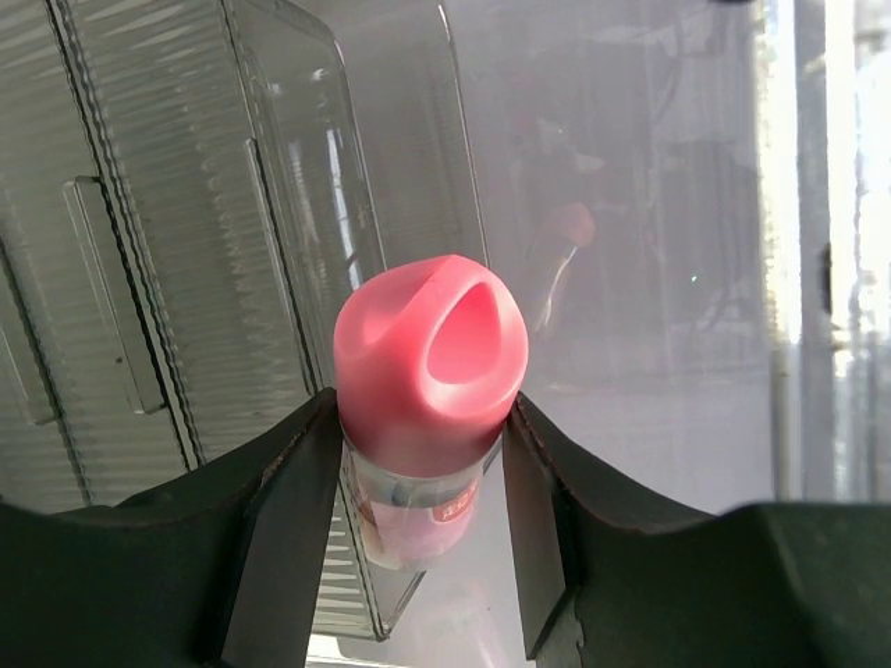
Prompt: In this image, is the pink cap at pixel x=432, y=347 narrower than 2 centimetres? (yes/no)
Response: No.

Prompt: Please report the distance between the lens and the pink cap at pixel x=432, y=347. Reply in plain English.
Response: It's about 11.4 centimetres away.

